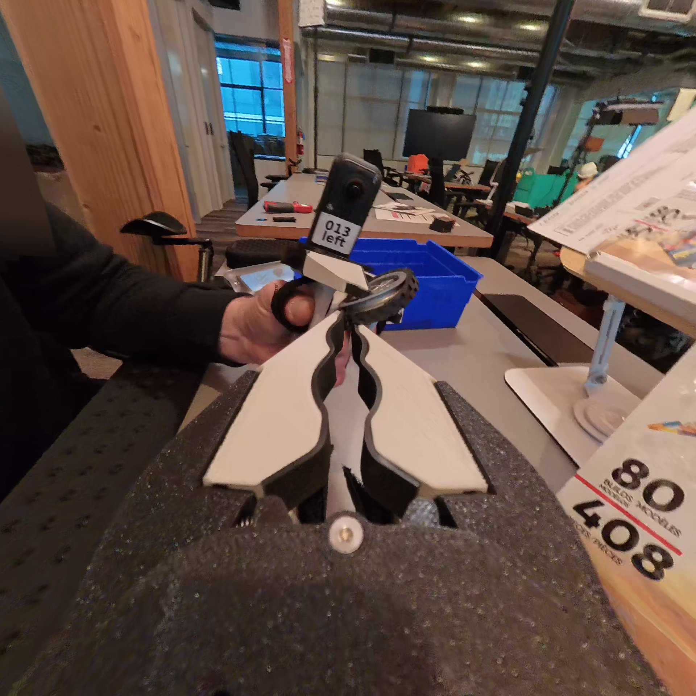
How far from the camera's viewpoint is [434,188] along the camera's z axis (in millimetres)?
2636

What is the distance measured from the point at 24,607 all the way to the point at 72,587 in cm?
2.2

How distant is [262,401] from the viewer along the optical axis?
0.275 feet

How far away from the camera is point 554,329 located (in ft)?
1.800

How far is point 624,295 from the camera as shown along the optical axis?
0.292 meters

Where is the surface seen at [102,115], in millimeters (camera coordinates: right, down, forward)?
(-477, -452, 567)

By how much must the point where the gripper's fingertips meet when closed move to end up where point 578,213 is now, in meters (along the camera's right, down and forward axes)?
(0.308, -0.166, 0.239)

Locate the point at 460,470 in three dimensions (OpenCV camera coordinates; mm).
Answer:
(26, 28, 66)

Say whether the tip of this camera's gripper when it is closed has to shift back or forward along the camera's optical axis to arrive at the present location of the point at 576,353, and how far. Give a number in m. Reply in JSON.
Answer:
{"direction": "forward", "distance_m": 0.330}

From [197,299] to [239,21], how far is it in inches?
266.33

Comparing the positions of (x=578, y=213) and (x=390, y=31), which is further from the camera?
(x=390, y=31)

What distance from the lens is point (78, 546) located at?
204 mm

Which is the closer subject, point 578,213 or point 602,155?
point 578,213

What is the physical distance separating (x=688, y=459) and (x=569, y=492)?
68 mm

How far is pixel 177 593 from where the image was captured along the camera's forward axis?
0.044 metres

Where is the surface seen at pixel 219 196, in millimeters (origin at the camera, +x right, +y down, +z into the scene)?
(-2126, -2503, 4830)

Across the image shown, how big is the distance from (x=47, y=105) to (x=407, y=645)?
0.921 metres

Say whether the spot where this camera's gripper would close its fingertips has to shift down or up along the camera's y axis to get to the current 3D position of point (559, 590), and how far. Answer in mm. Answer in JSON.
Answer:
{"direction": "down", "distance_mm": 55}

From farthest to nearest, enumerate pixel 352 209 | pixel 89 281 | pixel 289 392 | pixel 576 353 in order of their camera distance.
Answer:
pixel 576 353 > pixel 89 281 > pixel 352 209 > pixel 289 392

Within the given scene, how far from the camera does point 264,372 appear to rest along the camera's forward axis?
96 mm

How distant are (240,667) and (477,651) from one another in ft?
0.103

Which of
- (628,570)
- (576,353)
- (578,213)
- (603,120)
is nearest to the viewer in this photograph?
(628,570)

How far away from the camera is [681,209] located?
299 millimetres

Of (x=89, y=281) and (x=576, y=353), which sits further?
(x=576, y=353)

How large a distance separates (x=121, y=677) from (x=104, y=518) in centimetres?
25.4

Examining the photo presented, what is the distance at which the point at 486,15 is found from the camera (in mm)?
4111

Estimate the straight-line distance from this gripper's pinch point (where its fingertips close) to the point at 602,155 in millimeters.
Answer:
6766
